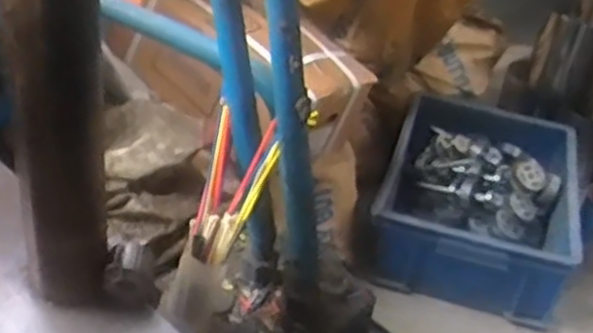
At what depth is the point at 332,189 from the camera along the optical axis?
1197mm

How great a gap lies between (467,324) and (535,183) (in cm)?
28.3

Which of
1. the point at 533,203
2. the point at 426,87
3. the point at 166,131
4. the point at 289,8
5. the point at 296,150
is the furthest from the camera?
the point at 426,87

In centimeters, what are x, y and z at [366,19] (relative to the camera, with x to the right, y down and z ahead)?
(11.1, -23.4, 124.3)

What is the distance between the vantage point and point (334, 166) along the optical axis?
1204 millimetres

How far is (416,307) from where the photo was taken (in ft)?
3.995

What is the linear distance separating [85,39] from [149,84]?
2.278ft

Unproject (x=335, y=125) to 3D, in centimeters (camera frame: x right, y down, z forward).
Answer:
(5.8, -6.3, 118.1)

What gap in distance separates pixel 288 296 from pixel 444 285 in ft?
1.896

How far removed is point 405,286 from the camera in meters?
1.257

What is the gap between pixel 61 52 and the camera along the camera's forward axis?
481 millimetres

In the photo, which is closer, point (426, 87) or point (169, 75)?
point (169, 75)

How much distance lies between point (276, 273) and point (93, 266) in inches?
8.27

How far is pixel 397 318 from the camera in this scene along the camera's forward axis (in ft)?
4.008

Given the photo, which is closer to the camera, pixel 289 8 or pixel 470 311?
pixel 289 8

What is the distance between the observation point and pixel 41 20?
0.458 m

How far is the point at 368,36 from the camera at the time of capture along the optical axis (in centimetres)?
126.6

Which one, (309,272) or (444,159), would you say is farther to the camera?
(444,159)

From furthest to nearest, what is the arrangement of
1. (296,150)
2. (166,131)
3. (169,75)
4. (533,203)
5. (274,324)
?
(533,203)
(169,75)
(166,131)
(274,324)
(296,150)

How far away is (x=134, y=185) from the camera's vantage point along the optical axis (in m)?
0.838

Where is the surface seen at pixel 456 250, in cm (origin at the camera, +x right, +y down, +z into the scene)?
(23.7, 12.5, 119.9)

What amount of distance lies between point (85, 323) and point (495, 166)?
922 millimetres

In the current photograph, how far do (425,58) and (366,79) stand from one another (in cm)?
35.1
